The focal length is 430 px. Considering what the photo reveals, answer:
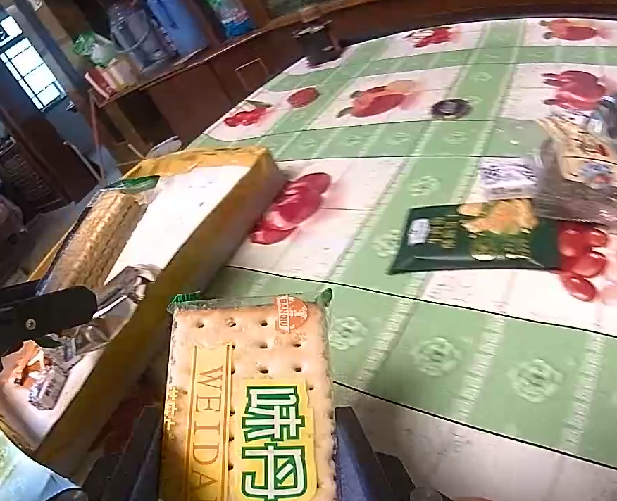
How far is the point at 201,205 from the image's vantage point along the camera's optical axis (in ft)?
1.321

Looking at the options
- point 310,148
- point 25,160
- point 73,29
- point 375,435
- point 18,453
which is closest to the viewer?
point 375,435

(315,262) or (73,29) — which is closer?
(315,262)

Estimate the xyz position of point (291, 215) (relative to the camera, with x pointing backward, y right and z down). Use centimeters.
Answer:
(-32.8, -1.3, -2.6)

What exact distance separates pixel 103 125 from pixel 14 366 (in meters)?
2.209

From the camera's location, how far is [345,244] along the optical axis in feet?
0.911

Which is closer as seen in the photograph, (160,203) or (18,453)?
(18,453)

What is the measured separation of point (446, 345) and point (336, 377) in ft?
0.180

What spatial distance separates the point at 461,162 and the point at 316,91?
29.0cm

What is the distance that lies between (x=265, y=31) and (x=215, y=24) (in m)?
0.253

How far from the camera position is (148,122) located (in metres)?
2.106

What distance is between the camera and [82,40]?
5.635ft

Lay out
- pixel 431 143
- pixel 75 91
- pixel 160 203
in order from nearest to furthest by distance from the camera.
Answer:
pixel 431 143 < pixel 160 203 < pixel 75 91

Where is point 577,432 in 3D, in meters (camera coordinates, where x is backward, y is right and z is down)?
(-0.135, 0.108, 0.065)

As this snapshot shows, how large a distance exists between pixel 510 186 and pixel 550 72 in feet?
0.714

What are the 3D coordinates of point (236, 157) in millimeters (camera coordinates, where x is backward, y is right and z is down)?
(-381, -63, -85)

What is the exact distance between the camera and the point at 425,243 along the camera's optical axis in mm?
236

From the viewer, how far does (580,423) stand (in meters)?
0.137

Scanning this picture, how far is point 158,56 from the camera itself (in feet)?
5.339

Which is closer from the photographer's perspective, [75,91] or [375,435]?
[375,435]

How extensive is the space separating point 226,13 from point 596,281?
1603mm

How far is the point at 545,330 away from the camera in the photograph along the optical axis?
17.5cm

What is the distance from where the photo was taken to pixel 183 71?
152.1 cm
